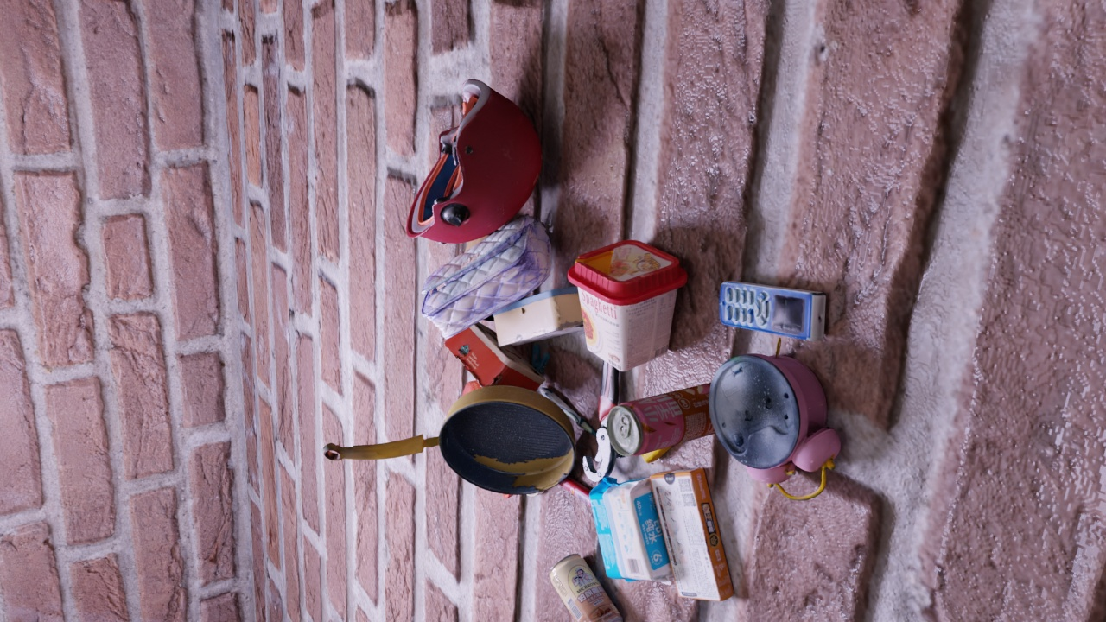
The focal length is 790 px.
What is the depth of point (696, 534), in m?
0.946
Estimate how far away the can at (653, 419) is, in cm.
86.9
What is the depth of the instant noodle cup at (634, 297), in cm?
94.8
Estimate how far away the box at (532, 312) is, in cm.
109.9
